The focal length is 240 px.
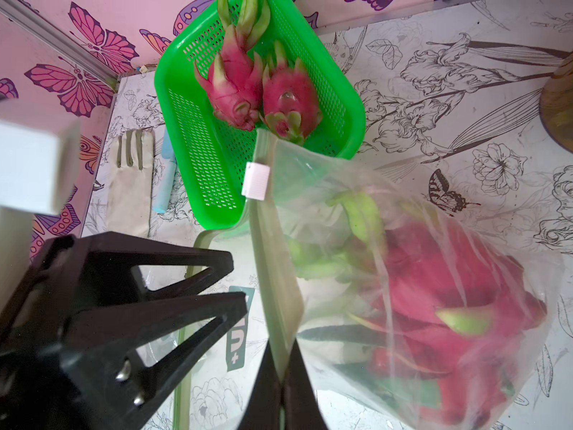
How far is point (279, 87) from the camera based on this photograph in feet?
1.104

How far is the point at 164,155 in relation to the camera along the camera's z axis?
1.713ft

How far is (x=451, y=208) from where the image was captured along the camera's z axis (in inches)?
12.79

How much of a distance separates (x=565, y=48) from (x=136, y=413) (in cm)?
54.9

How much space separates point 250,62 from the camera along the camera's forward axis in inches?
15.24

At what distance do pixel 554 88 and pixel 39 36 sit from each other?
0.963 m

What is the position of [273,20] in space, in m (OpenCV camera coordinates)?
(-0.024, -0.322, 0.424)

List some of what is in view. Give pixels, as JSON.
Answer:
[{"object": "zip-top bag", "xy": [315, 179]}]

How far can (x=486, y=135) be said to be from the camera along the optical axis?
0.326 meters

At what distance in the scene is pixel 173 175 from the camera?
1.650 ft

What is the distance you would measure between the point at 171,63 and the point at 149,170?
0.214 meters

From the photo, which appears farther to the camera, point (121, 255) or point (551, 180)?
point (551, 180)

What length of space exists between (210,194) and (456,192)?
35.4 cm

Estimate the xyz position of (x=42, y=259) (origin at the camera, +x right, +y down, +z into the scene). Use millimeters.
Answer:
(-124, 21, 119)

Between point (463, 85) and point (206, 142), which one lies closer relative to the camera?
point (463, 85)

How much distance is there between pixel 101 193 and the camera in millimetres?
588

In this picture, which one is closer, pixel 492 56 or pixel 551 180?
pixel 551 180

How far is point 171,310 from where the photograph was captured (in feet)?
0.361
